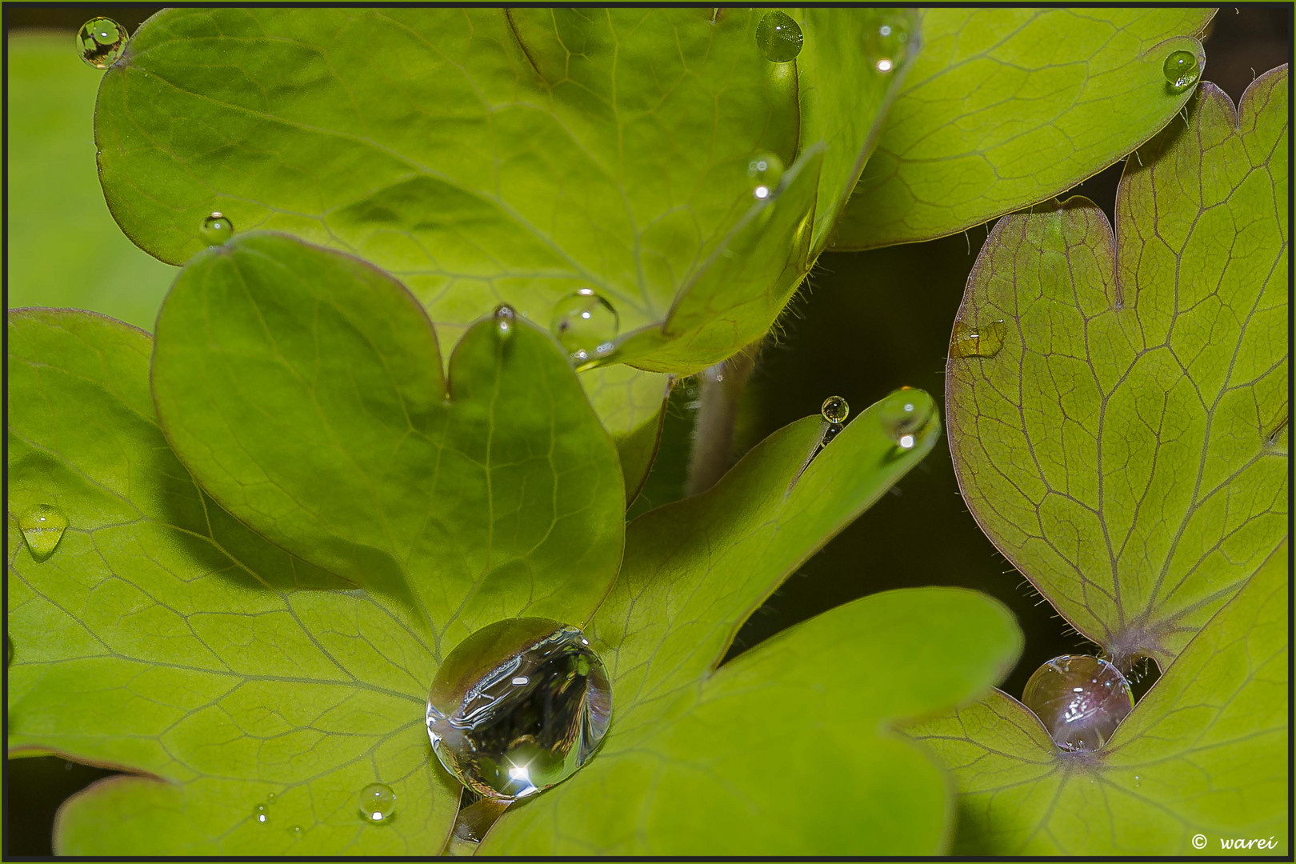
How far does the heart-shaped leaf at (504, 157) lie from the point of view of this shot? 1.4 inches
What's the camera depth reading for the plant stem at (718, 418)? 1.7 inches
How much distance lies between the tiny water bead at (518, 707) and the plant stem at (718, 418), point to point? 0.6 inches
